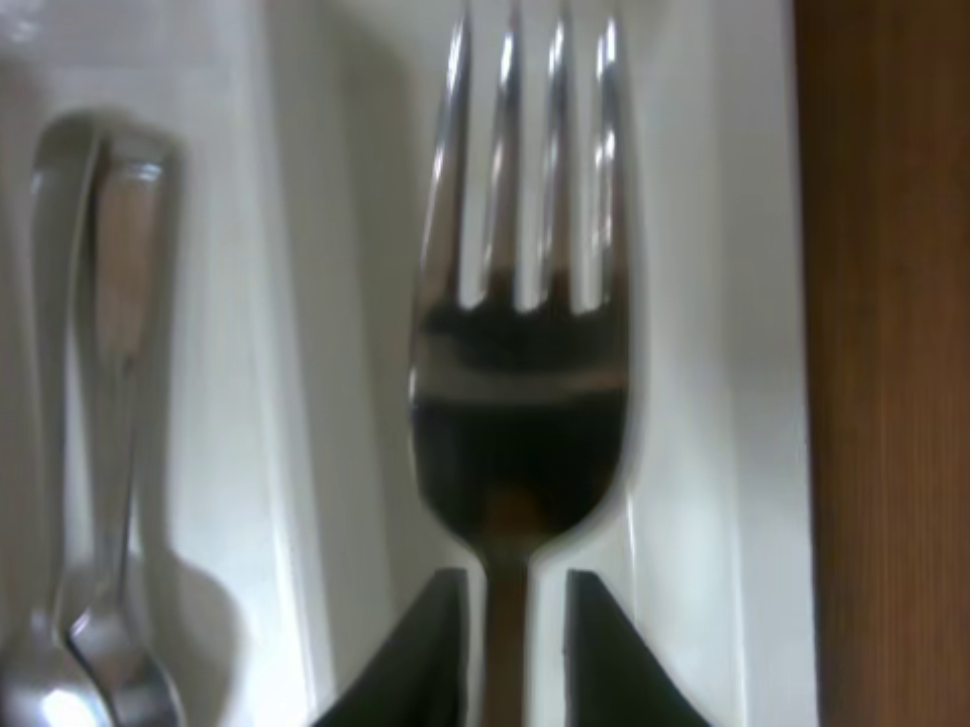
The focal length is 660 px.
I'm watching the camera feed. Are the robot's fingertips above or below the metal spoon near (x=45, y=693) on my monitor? above
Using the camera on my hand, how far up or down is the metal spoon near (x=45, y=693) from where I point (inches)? 3.1 down
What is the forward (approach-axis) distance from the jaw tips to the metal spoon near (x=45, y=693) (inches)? 1.8
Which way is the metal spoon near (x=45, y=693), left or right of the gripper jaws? left
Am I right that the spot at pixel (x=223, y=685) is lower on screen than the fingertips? yes
